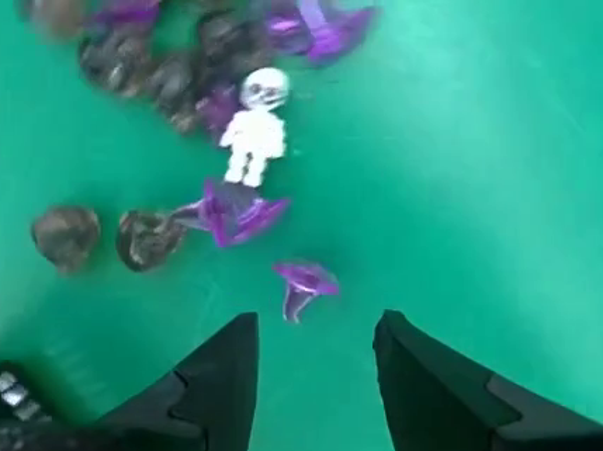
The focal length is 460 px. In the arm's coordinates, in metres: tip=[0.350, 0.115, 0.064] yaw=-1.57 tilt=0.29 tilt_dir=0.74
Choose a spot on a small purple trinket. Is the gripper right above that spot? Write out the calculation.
Small purple trinket: at (304, 283)
Spot straight below the gripper: (335, 290)
Gap right in the image ≈ -0.010 m
Gap up in the image ≈ 0.002 m
Image right, in the arm's axes = (cos(yaw), sin(yaw)) = (cos(-1.57), sin(-1.57)) = (0.001, -1.000)
Image up, in the arm's axes = (-sin(yaw), cos(yaw)) = (1.000, 0.001)
Move = gap right * image right + gap up * image up = -0.010 * (0.001, -1.000) + 0.002 * (1.000, 0.001) = (0.002, 0.010) m
New position = tip + move = (0.350, 0.115) + (0.002, 0.010) = (0.352, 0.125) m
Length of the move = sqrt(0.002^2 + 0.010^2) = 0.010 m
Lined up (within 0.02 m)? 0.010 < 0.02, so yes
